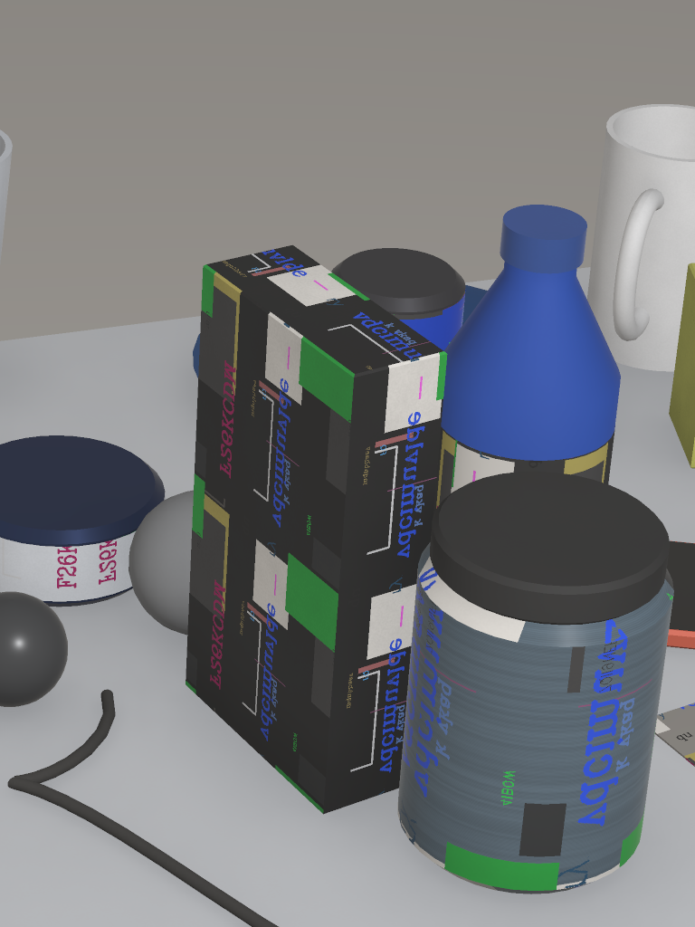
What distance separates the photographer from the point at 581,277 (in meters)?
1.47

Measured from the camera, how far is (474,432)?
1.06 m

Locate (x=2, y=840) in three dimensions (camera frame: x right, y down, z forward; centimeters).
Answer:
(-12.0, 13.2, 103.5)

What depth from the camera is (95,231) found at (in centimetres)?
325.8

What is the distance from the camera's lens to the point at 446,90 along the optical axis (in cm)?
368.4

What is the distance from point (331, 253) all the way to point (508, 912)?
2264mm

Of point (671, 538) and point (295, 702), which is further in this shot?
point (671, 538)

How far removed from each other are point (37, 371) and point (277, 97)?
2322 mm

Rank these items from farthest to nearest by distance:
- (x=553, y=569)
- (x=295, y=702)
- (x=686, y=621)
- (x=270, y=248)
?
(x=270, y=248)
(x=686, y=621)
(x=295, y=702)
(x=553, y=569)

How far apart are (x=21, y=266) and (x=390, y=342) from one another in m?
2.21

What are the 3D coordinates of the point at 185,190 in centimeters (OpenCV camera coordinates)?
(-18.4, -31.0, 336.9)

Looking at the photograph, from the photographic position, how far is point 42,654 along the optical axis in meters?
1.09

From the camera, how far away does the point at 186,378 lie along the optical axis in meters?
1.35

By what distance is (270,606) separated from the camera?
1.06 metres

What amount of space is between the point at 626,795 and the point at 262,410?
0.598 ft

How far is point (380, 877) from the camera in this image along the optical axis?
1.03m

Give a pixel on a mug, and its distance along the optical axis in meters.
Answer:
(644,233), 1.322 meters

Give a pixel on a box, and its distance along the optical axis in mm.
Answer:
(309, 519), 1019 mm

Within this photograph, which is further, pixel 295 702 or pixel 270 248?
pixel 270 248
